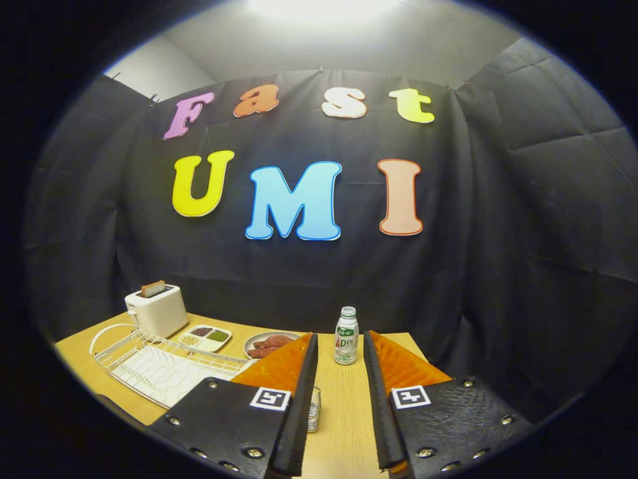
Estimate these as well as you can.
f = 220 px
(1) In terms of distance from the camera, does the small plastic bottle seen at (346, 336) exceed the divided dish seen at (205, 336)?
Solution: no
